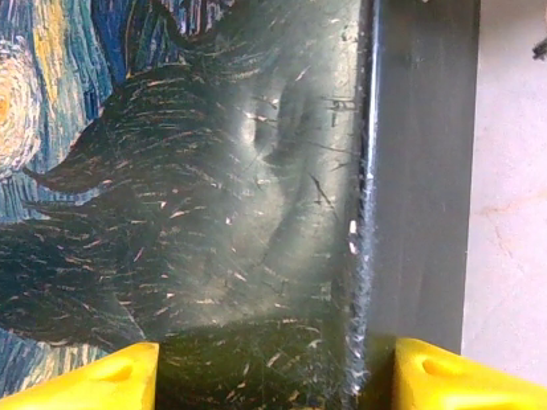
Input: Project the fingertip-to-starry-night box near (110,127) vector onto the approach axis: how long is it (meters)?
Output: 0.021m
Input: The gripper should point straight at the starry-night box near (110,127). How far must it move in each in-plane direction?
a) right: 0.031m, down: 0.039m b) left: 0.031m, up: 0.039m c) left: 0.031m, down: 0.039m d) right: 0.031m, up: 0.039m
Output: b) left: 0.031m, up: 0.039m
